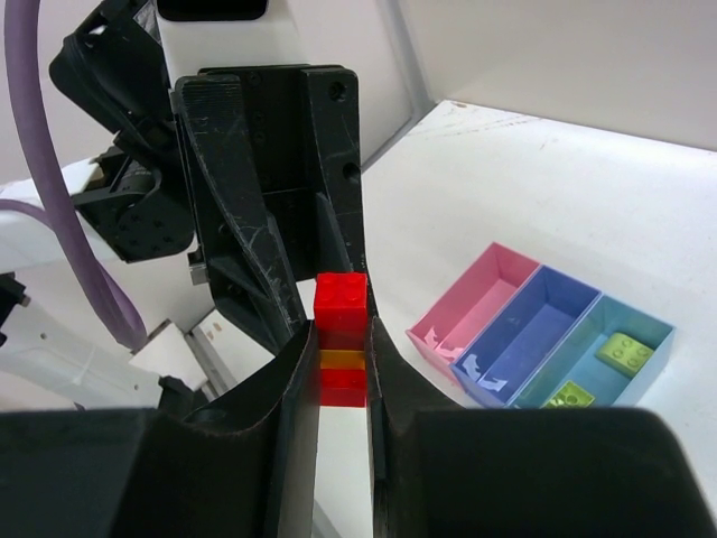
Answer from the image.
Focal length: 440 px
The distance from the camera to the point at (229,164) is 16.4 cm.
The point at (77,66) has a depth from the camera of 22.1 cm.
Of the point at (346,189) and the point at (252,407), the one with the larger depth is the point at (346,189).
The distance from the point at (533,156) to the point at (77,66) is 68.1 cm.
